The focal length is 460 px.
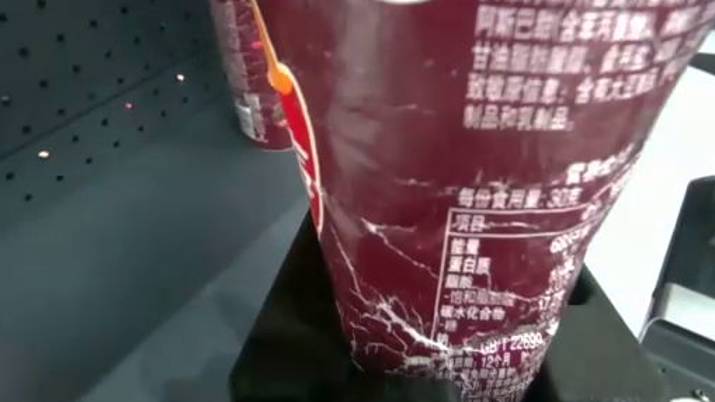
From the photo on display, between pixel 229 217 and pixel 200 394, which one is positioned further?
pixel 229 217

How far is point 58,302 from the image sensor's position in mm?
324

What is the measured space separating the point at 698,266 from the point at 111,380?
1.606 ft

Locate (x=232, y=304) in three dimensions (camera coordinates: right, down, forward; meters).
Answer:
(-0.087, 0.073, 0.333)

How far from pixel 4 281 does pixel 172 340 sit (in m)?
0.126

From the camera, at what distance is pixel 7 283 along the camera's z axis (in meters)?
0.330

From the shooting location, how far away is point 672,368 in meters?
0.386

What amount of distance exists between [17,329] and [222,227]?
14.3 cm

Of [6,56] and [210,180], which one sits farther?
[210,180]

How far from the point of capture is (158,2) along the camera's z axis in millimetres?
355

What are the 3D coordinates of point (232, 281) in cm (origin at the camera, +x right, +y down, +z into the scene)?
(-9.1, 5.9, 34.5)

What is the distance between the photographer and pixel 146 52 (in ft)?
1.216

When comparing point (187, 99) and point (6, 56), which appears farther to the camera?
point (187, 99)

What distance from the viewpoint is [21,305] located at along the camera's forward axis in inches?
12.63

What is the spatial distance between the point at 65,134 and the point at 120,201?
0.063m

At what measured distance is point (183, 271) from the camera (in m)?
0.348

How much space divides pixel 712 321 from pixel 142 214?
483mm

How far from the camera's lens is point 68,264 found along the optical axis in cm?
34.2

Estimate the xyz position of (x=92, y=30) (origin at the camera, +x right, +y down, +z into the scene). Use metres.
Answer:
(-0.185, -0.119, 0.328)

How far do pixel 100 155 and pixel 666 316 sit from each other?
0.497 meters

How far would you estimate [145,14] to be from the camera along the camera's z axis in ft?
1.157
